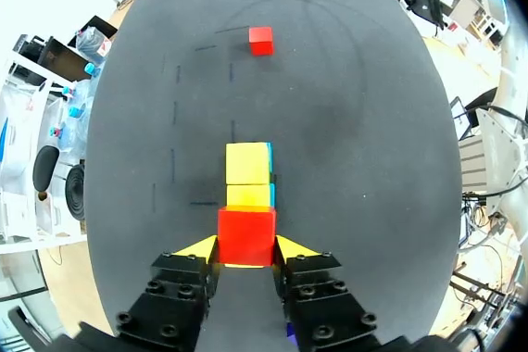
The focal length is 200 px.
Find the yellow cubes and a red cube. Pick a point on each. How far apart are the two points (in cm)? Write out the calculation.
Yellow cubes: pixel (247, 163), depth ≈ 14.2 cm
Red cube: pixel (245, 234), depth ≈ 10.8 cm
Offset in the image plane ≈ 4.2 cm
Depth offset = 14.2 − 10.8 = 3.4 cm
Straight-line distance = √(offset in the image plane² + depth offset²) = √(4.2² + 3.4²) = 5.4 cm
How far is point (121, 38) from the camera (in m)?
0.316
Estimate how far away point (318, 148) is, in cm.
22.1
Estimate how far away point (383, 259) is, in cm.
18.7
